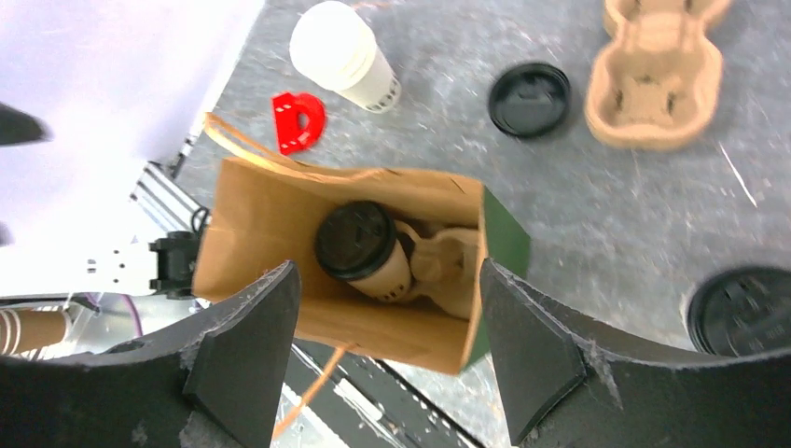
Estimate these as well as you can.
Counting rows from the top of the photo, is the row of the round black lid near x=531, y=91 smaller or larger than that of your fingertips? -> Smaller.
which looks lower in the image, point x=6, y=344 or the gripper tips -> Point x=6, y=344.
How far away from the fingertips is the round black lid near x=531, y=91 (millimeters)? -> Roughly 407 mm.
